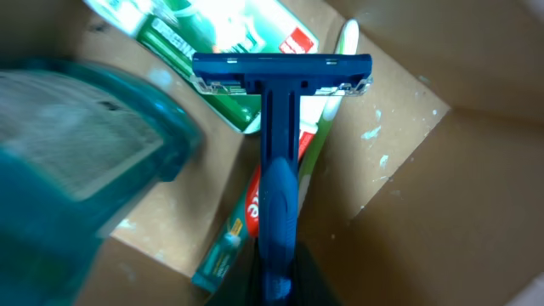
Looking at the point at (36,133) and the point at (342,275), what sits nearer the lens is the point at (36,133).
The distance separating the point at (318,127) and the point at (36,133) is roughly 11.0 centimeters.
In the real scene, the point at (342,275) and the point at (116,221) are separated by 12.1 centimeters, point to point.
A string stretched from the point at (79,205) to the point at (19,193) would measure 1.1 centimeters.
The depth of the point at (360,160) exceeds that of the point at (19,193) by 10.4 centimeters.
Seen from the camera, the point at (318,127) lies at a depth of 14.1 centimeters.
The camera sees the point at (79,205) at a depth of 6.4 centimeters.
